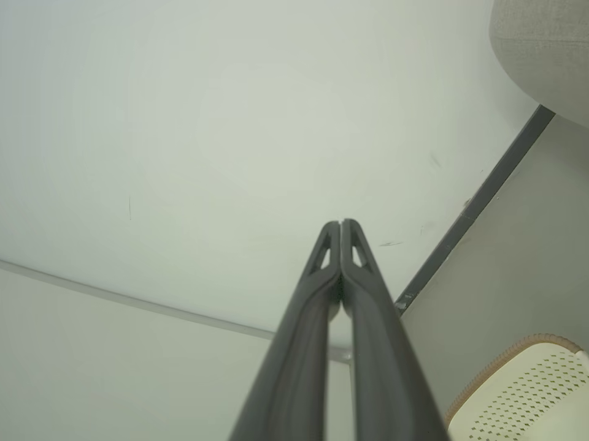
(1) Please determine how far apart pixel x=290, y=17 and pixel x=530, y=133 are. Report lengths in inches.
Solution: Straight line: 23.3 inches.
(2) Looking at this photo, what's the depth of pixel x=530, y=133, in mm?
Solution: Looks like 668 millimeters.
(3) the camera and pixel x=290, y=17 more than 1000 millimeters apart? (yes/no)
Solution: No
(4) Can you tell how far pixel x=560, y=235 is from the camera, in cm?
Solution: Pixel x=560, y=235 sits about 54.3 centimeters away.
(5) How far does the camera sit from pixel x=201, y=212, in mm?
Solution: I'd say 864 millimeters.
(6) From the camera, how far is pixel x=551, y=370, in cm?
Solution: It's 39.7 centimeters away.
